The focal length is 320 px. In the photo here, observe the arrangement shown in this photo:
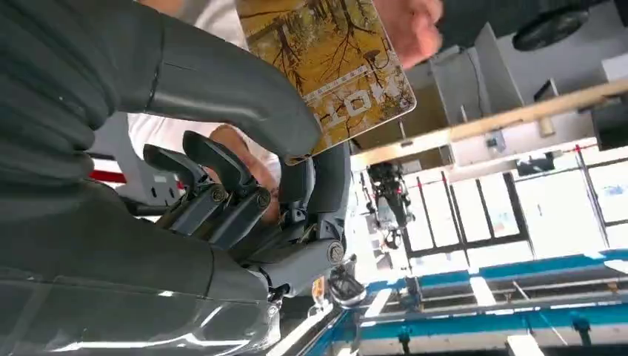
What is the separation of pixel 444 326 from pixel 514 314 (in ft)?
2.50

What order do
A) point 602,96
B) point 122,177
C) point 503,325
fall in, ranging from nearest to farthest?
point 122,177
point 602,96
point 503,325

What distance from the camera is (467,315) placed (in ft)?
11.89

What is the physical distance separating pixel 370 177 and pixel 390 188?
31.3 centimetres

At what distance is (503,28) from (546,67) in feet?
1.43

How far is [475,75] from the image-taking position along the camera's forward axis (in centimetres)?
259.0

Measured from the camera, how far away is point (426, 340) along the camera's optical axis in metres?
3.84

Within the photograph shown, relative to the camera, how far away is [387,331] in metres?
4.09

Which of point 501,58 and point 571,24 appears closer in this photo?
point 571,24

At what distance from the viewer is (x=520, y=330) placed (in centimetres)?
333.1

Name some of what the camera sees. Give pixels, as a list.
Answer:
- yellow tree-print card [326,67]

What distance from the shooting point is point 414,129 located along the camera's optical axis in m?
2.78

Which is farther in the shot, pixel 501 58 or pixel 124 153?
pixel 501 58

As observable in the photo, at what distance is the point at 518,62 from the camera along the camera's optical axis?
2.31 m

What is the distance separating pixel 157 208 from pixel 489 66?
248.2cm

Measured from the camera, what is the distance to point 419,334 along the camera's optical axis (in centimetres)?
391.0

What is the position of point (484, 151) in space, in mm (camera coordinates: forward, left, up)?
(2526, -1349, 227)

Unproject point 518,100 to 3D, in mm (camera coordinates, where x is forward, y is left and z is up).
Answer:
(2177, -1395, 546)
